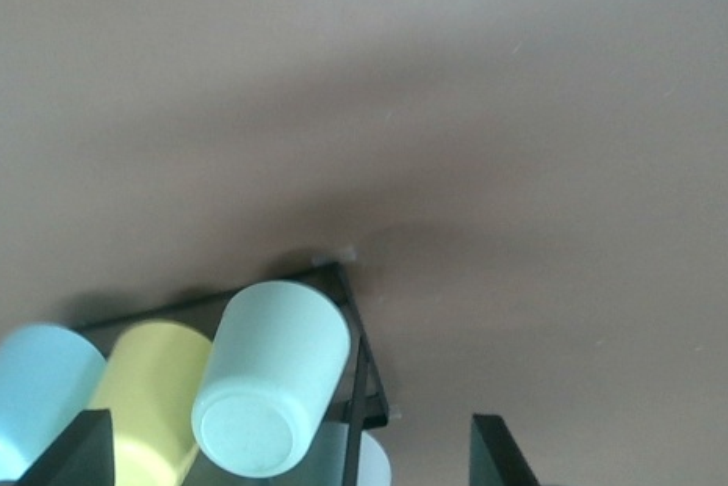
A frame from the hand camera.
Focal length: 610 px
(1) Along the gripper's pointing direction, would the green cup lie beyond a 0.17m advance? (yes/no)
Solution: No.
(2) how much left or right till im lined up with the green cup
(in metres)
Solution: left: 0.02
